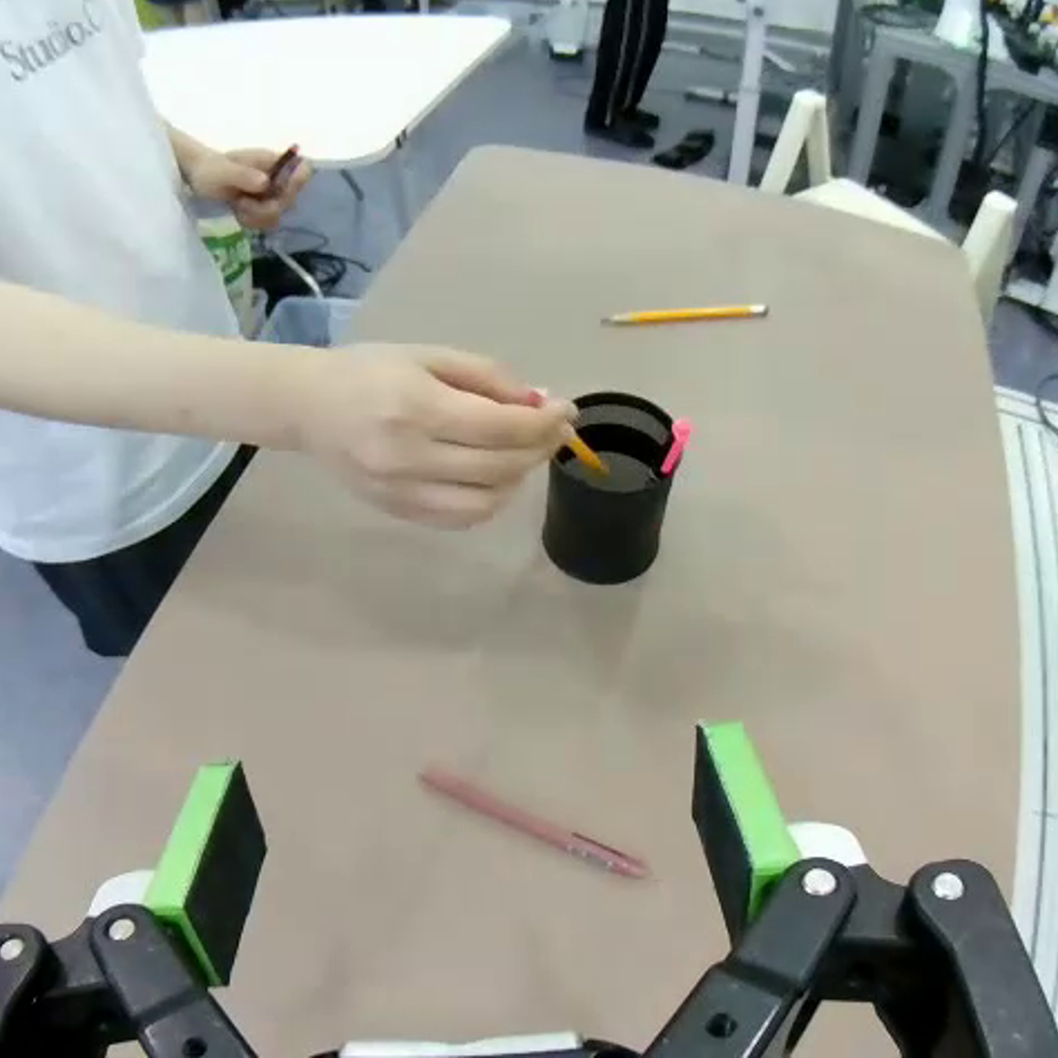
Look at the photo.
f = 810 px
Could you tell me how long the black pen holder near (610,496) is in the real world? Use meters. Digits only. 0.13
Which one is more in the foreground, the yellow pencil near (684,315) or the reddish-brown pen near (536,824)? reddish-brown pen
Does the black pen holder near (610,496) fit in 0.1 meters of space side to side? Yes.
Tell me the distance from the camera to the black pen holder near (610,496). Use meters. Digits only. 0.47
